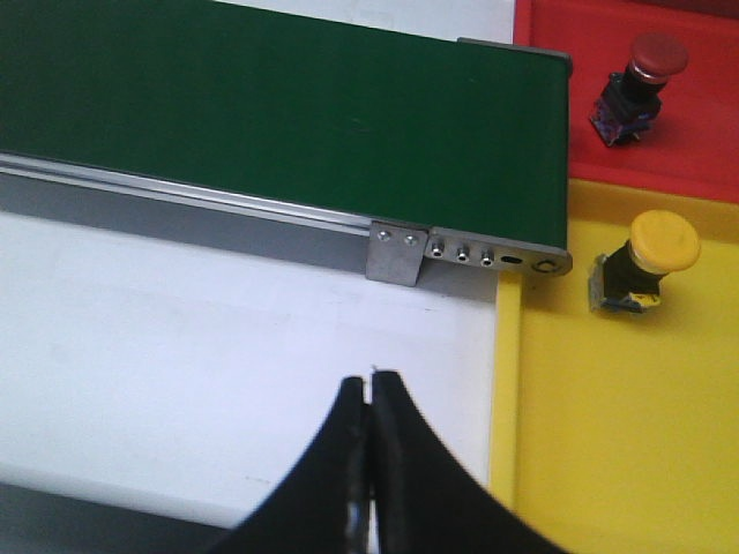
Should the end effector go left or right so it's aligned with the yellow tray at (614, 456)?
right

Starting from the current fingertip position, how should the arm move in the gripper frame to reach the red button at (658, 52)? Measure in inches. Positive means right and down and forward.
7.4, -2.7, 12.1

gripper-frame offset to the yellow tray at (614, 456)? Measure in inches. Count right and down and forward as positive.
5.5, 5.9, 6.8

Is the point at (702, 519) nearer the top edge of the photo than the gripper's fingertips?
no

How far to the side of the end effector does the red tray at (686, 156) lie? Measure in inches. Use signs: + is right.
9.4

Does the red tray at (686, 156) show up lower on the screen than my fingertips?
no

